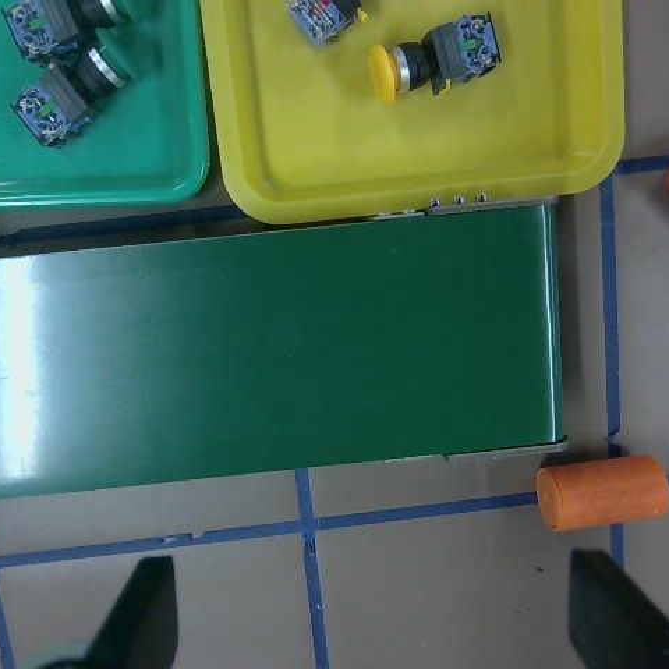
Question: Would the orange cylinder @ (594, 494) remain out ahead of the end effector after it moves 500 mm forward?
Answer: Nope

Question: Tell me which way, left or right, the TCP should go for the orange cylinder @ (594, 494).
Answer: Right

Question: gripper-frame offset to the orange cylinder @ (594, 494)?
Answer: 179 mm right; 84 mm down; 292 mm forward

